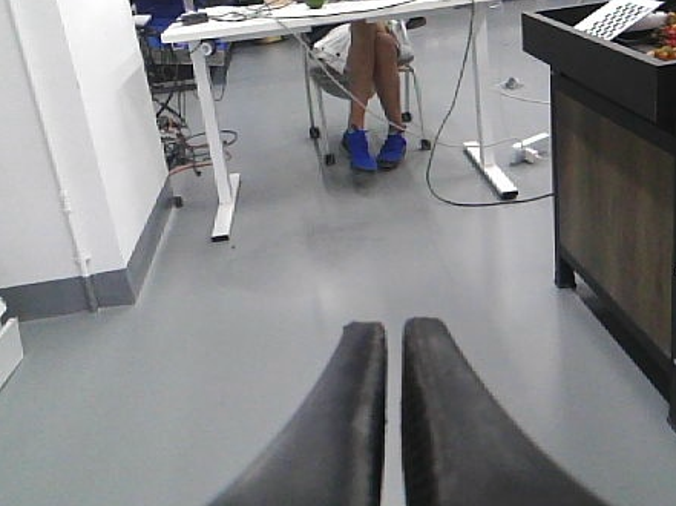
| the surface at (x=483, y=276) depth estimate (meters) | 2.24 |
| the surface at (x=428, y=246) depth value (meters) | 2.49 |
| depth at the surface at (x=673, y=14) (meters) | 1.69 |
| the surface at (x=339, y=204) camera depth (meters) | 2.95 |
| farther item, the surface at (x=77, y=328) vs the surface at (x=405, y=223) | surface at (x=405, y=223) |
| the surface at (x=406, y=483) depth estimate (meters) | 0.11 |
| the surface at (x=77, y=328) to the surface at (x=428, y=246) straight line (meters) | 1.09 |
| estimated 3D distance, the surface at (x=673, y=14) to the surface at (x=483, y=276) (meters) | 0.90 |
